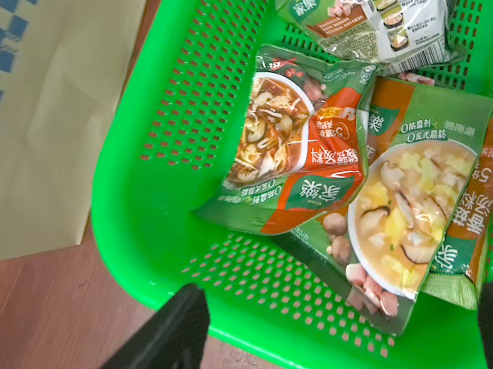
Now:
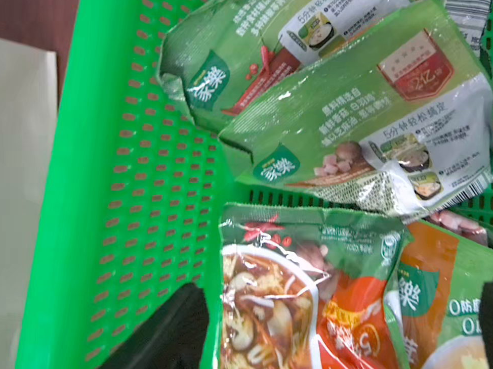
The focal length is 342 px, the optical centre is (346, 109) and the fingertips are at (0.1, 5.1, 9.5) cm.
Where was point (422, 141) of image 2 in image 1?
out of view
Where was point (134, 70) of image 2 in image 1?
out of view
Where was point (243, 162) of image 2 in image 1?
out of view
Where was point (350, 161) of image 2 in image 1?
[351, 6]
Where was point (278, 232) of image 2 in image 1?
[294, 67]
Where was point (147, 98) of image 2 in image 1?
out of view
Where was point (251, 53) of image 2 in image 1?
out of view
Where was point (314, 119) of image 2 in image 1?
out of view
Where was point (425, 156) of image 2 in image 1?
[400, 17]
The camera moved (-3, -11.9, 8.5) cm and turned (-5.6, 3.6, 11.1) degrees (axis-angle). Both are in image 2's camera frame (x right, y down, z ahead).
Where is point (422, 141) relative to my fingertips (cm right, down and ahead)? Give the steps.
Match in image 1: out of view, so can't triangulate
Depth ≈ 15.7 cm
Right of the camera = (x − centre x) × depth / focal length = (422 − 346) × 15.7 / 342 = 3.5 cm
Down from the camera = (y − centre y) × depth / focal length = (141 − 109) × 15.7 / 342 = 1.5 cm
From the fingertips = (right, down, depth) − fingertips = (3.5, 1.5, 15.7) − (0.1, 5.1, 9.5) = (3.4, -3.6, 6.2) cm
Would the fingertips close on that exact spot? no
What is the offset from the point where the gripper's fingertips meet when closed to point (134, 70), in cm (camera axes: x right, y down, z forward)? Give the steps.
Match in image 1: out of view, so can't triangulate
Depth ≈ 15.7 cm
Right of the camera = (x − centre x) × depth / focal length = (134 − 346) × 15.7 / 342 = -9.7 cm
Down from the camera = (y − centre y) × depth / focal length = (70 − 109) × 15.7 / 342 = -1.8 cm
From the fingertips = (right, down, depth) − fingertips = (-9.7, -1.8, 15.7) − (0.1, 5.1, 9.5) = (-9.8, -6.9, 6.2) cm
Would the fingertips close on that exact spot? no
